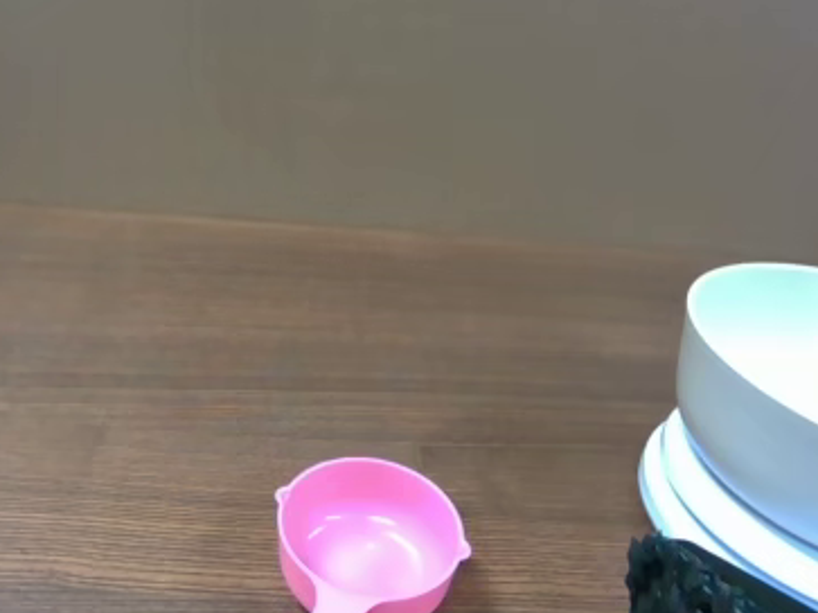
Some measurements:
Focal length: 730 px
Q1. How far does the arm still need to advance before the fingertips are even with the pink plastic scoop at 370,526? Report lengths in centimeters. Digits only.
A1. 18

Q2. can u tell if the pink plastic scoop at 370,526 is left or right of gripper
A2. right

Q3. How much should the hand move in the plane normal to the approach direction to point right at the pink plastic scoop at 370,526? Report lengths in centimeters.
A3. 3 right; 15 down

